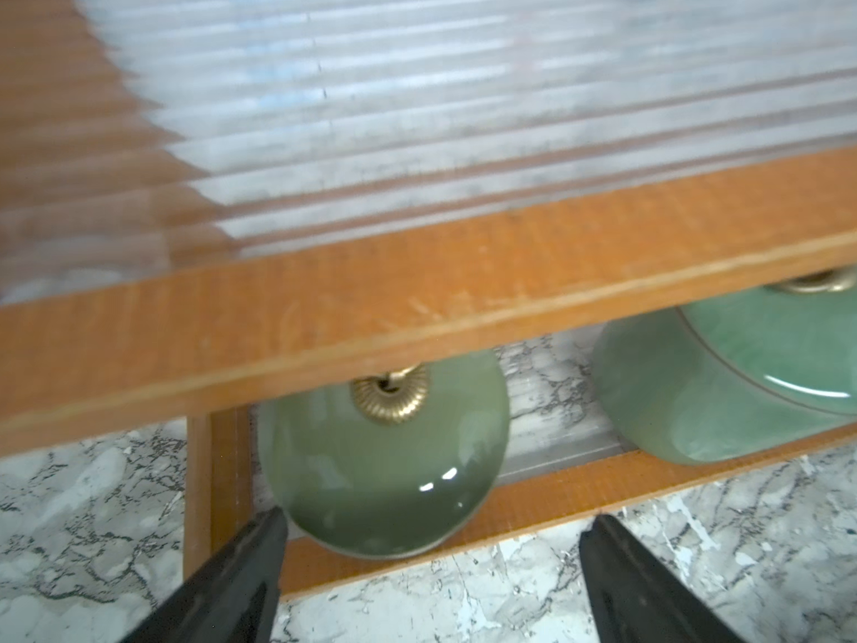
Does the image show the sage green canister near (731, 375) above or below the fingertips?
above
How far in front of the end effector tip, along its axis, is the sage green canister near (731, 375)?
2.8 centimeters
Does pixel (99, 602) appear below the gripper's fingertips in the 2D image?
yes
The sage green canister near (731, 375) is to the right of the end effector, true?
yes
